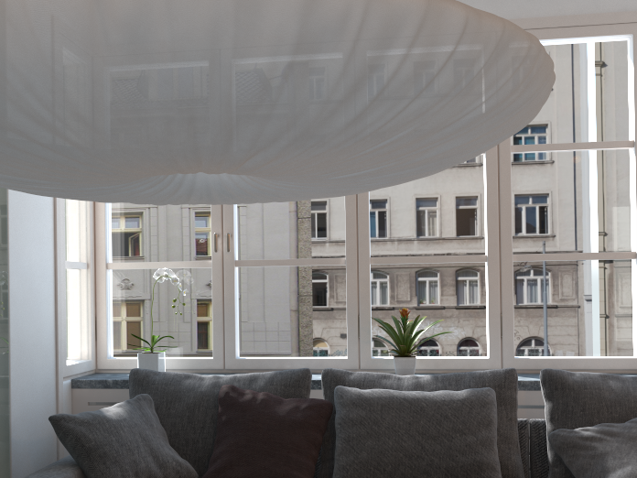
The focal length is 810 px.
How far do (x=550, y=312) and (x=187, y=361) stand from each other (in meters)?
53.5

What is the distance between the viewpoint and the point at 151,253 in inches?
2478

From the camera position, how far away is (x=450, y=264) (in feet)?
190

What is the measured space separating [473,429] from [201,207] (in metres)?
60.3

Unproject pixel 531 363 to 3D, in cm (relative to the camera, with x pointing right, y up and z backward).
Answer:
(102, -60, -395)

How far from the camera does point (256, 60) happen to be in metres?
1.15

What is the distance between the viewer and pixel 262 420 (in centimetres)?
326

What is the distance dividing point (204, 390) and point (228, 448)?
34cm

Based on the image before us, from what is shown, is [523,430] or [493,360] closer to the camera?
[523,430]

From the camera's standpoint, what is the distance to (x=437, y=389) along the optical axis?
133 inches

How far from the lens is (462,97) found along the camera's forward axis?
1367 millimetres

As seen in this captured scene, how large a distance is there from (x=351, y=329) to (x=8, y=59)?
120 inches

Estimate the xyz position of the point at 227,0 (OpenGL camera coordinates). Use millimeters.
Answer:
(-120, 313, -1078)

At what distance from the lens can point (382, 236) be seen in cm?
5988

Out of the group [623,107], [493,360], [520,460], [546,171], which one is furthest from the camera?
[546,171]

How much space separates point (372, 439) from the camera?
317 centimetres

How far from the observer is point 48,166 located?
4.81ft

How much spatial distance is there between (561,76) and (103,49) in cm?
5815

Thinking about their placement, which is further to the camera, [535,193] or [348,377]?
[535,193]

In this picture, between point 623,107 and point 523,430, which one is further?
point 623,107

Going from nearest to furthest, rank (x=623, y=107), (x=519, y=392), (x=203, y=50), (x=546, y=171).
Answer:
1. (x=203, y=50)
2. (x=519, y=392)
3. (x=623, y=107)
4. (x=546, y=171)

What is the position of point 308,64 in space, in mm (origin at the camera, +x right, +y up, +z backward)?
(-15, 249, -1178)

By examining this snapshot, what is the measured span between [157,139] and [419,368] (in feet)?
9.54
